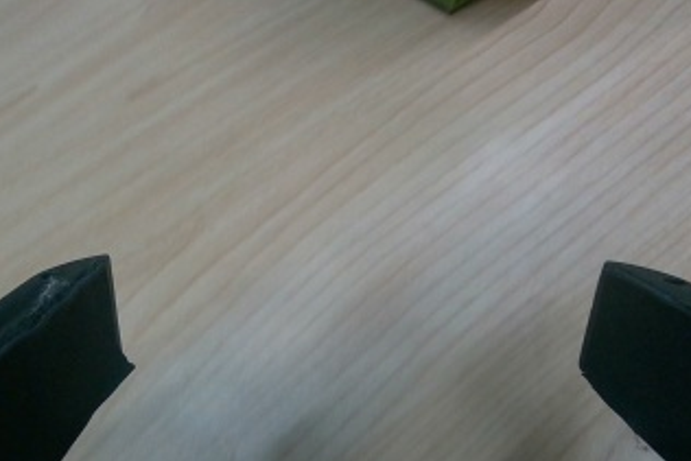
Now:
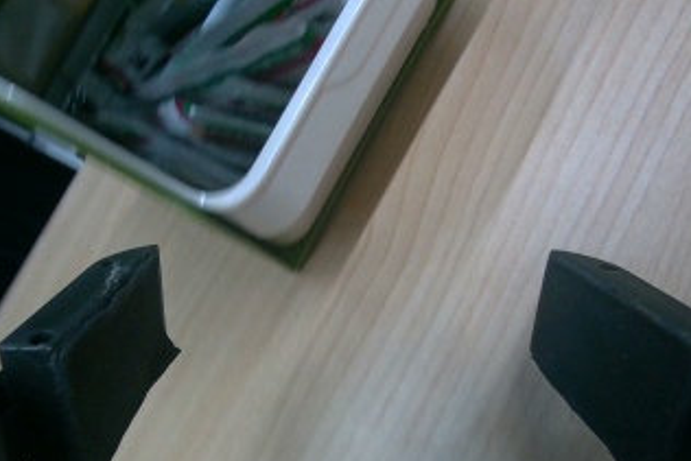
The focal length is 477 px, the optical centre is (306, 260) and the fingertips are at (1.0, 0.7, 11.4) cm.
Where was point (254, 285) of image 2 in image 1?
[377, 20]
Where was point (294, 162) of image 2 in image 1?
out of view
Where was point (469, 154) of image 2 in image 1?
out of view
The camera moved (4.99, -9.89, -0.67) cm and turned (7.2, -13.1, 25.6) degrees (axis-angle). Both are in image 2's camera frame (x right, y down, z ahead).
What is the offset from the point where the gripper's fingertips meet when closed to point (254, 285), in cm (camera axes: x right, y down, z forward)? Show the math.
Same point in image 1: (377, 20)
Lens distortion: small
Without the rotation = (377, 20) rotated by (-7.2, 13.1, -25.6) degrees = (385, 52)
Shift in y = 52 − 285 = -233 px
Pixels from centre = 52 − 260 = -208 px
Depth = (focal length × move down − pixels from centre × move ahead) / shift = (477 × (-9.89) − (-208) × (-0.67)) / (-233) = (-4717.53 − 139.36) / (-233) = -4856.89 / (-233) = 20.8 cm
Right of the camera = (x − centre x) × depth / focal length = (254 − 306) × 20.8 / 477 = -2.3 cm
Down from the camera = (y − centre y) × depth / focal length = (285 − 260) × 20.8 / 477 = 1.1 cm
Offset = (right, down, depth) − fingertips = (-2.3, 1.1, 20.8) − (1.0, 0.7, 11.4) = (-3.3, 0.4, 9.4) cm
Between the fingers? no
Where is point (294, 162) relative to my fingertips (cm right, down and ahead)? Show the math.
Same point in image 1: out of view, so can't triangulate
Depth ≈ 12.8 cm
Right of the camera = (x − centre x) × depth / focal length = (294 − 306) × 12.8 / 477 = -0.3 cm
Down from the camera = (y − centre y) × depth / focal length = (162 − 260) × 12.8 / 477 = -2.6 cm
Offset = (right, down, depth) − fingertips = (-0.3, -2.6, 12.8) − (1.0, 0.7, 11.4) = (-1.3, -3.3, 1.4) cm
Between the fingers? no
